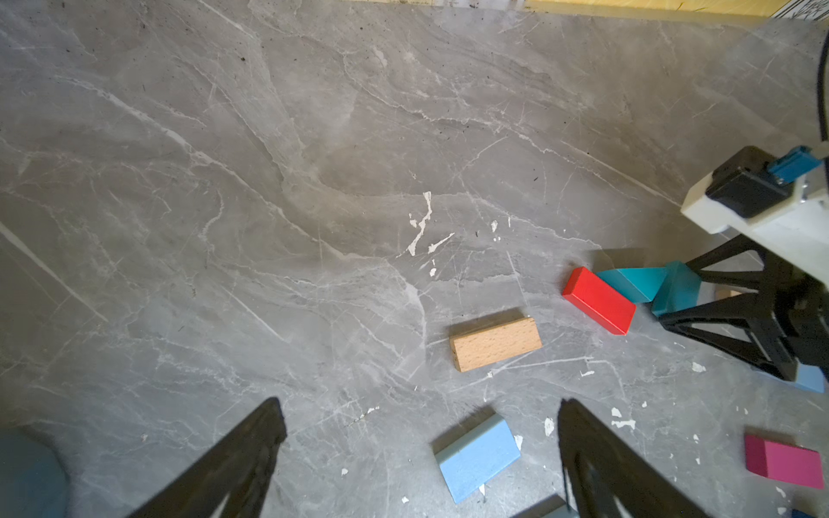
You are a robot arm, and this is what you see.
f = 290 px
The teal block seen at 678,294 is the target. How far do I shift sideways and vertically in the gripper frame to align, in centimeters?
23.1 centimeters to the right / 5.7 centimeters down.
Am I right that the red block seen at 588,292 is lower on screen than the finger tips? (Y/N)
N.
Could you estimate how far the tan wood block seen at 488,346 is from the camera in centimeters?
About 23.7 centimeters.
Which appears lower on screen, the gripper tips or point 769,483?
Point 769,483.
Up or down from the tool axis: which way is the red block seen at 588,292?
Down.
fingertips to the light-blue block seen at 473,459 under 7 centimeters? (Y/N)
N.
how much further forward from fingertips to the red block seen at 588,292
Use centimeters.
About 15.6 centimeters.
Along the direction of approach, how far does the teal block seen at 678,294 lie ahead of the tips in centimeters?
About 14.9 centimeters.
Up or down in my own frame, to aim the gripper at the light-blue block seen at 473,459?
Down.
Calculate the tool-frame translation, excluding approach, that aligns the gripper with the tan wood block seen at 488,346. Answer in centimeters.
5.9 centimeters to the right / 8.3 centimeters down.
